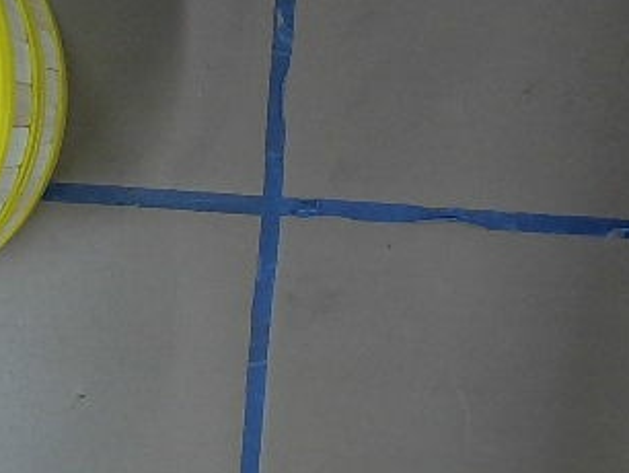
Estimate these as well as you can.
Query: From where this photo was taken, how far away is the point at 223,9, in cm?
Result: 48.0 cm or so.
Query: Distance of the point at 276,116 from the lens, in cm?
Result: Around 48.9 cm.
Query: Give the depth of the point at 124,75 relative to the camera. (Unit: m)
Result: About 0.480 m.
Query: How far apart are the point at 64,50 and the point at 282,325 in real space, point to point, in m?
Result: Best guess: 0.180 m.
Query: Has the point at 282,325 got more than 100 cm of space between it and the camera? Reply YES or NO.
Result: NO
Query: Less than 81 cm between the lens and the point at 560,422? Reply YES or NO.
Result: YES
